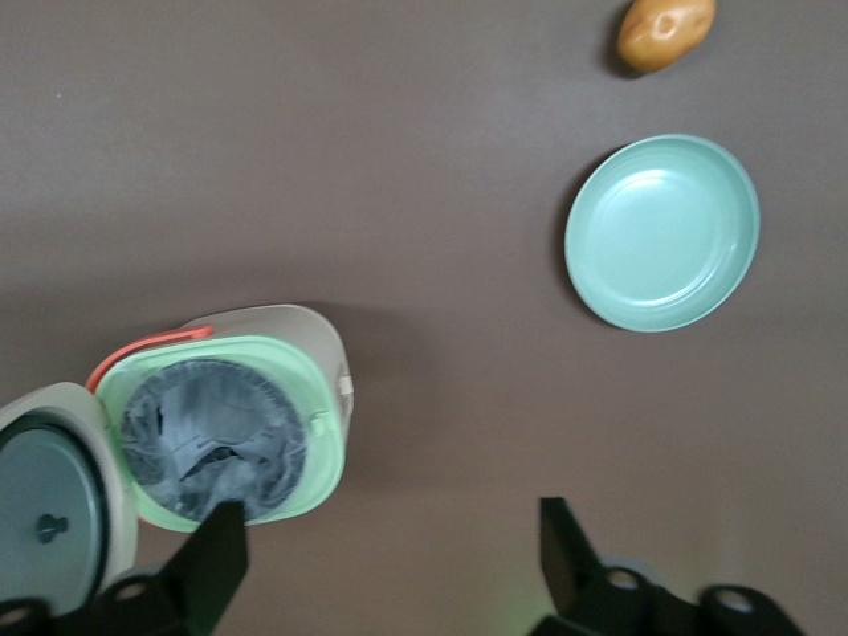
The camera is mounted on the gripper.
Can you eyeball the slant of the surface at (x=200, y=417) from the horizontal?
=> 8°
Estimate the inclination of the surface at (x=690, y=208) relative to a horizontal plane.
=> 2°
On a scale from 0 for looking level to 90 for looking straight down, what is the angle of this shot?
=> 76°
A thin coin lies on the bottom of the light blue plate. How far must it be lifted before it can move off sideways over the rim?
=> 16 mm
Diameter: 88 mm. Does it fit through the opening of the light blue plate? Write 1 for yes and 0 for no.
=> 1
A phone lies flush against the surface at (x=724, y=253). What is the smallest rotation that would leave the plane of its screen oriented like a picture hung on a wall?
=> 67°
